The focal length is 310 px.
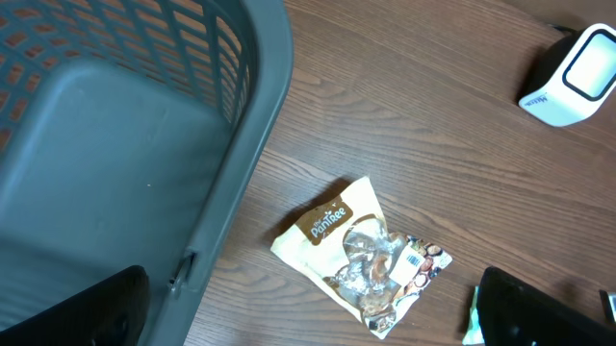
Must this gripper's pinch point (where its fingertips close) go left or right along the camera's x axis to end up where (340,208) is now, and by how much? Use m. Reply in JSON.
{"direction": "right", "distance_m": 0.041}

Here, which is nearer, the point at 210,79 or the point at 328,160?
the point at 210,79

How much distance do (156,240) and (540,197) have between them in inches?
22.80

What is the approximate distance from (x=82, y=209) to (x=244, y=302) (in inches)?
9.25

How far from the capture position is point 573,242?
19.90 inches

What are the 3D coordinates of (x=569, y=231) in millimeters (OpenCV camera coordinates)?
(425, 94, 506)

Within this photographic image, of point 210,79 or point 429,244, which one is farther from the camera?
point 429,244

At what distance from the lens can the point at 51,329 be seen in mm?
62

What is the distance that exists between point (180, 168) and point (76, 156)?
0.125 m

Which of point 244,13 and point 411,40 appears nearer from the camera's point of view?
point 244,13

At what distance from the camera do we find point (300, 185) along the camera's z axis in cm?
43.8

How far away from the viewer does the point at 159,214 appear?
0.395 metres

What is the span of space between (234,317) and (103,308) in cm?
37.7

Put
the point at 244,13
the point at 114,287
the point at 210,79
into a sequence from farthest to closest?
1. the point at 210,79
2. the point at 244,13
3. the point at 114,287

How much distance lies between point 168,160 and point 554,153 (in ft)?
1.957

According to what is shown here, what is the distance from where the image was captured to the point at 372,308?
0.426 metres

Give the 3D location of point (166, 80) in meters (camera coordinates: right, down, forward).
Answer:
(-0.169, -0.110, 0.365)

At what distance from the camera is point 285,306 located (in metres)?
0.425

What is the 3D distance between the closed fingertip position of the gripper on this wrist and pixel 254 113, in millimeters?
92

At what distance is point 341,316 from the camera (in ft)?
1.431

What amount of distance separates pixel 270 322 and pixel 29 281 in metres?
0.291

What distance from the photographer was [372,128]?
0.461 m

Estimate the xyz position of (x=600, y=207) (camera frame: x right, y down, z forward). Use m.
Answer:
(0.487, 0.055, 0.519)

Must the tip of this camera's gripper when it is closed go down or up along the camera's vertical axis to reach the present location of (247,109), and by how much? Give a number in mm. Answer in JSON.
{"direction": "up", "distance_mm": 66}

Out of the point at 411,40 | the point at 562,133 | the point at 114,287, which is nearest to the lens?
the point at 114,287

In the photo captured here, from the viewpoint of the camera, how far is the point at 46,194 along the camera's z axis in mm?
376

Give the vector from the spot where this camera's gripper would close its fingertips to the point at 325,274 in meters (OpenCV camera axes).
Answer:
(0.022, 0.098, 0.315)
